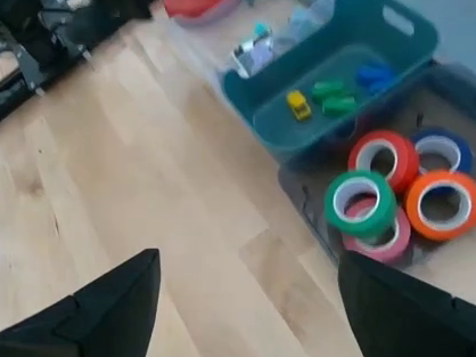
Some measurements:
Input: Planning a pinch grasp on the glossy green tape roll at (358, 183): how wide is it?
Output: 6.2 cm
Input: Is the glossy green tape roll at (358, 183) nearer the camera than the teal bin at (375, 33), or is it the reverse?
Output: The glossy green tape roll
